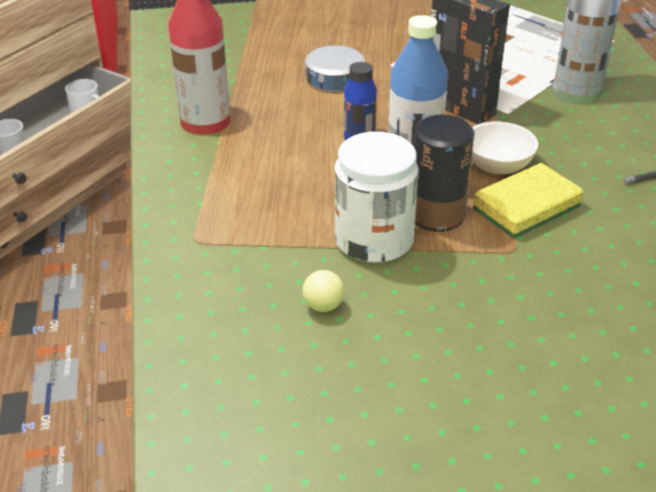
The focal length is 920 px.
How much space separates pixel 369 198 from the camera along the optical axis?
960 mm

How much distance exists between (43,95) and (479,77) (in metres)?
1.532

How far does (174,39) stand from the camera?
1153 mm

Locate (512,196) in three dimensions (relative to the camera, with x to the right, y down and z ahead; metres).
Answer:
(0.216, -0.058, 1.075)

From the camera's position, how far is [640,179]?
1.137 meters

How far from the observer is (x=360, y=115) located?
117.7 centimetres

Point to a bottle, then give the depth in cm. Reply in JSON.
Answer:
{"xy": [588, 28], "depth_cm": 121.8}

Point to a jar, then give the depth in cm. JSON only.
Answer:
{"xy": [375, 196], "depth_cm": 95.7}

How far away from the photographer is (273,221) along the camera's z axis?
1.079m

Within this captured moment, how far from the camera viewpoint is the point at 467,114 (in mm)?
1249

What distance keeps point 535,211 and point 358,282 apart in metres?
0.226

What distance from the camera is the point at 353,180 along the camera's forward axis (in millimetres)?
961

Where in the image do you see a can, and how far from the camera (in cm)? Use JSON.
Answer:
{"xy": [330, 67], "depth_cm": 130.1}

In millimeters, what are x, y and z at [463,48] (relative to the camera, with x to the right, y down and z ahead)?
(177, -257, 1200)

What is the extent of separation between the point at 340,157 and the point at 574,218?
30.7 centimetres

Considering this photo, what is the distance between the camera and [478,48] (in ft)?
3.882
